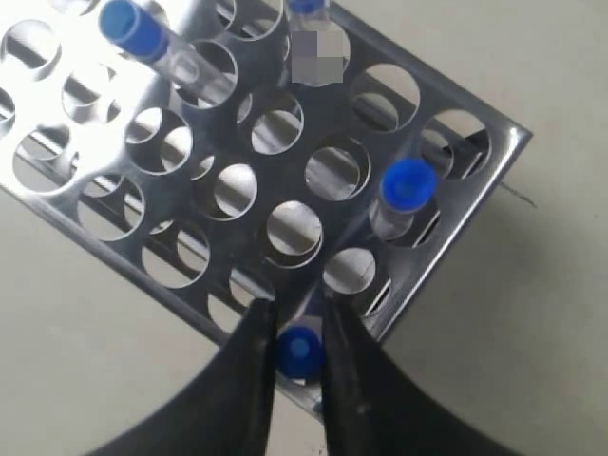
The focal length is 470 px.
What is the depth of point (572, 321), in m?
0.226
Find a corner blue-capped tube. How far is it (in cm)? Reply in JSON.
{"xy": [408, 184], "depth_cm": 11.4}
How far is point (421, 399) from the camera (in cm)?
7.5
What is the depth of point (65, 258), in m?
0.238
